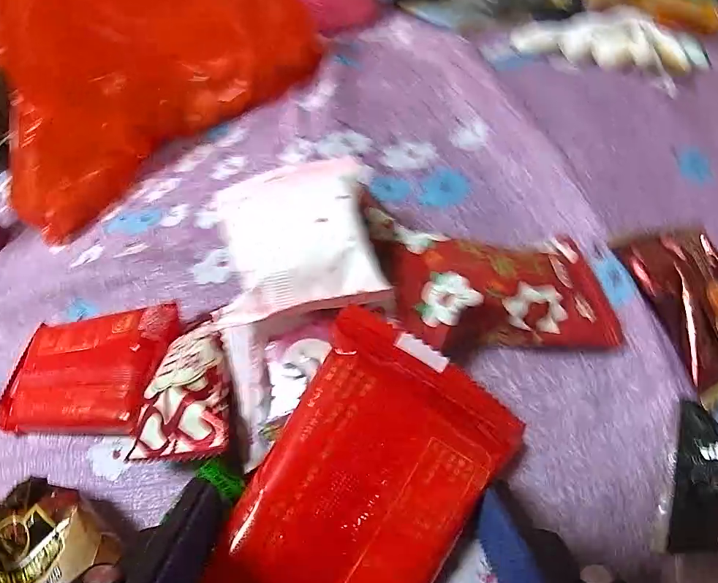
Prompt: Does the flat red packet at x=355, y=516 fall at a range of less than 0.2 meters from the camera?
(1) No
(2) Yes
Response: 2

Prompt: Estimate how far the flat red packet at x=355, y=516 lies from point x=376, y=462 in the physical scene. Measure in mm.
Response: 14 millimeters

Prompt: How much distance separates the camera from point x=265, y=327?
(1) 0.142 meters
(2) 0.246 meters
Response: 1

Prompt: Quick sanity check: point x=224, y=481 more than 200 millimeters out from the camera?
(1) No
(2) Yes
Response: 1

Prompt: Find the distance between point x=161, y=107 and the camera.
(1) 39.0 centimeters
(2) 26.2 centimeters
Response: 2

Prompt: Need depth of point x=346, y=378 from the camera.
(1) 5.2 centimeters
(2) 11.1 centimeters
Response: 2

